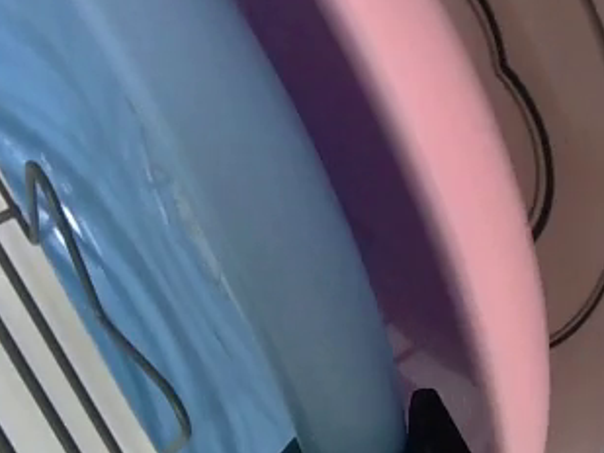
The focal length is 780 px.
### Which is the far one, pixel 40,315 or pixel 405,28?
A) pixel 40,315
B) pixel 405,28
A

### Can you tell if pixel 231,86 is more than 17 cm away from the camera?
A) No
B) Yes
A

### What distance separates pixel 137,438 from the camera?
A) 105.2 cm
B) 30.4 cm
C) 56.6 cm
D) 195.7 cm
B

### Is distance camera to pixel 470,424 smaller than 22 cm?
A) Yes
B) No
A

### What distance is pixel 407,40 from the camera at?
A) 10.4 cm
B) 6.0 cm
A

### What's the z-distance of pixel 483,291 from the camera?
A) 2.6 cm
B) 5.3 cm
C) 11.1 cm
C

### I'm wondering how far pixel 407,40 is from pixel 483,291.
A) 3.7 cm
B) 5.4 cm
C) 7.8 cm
A

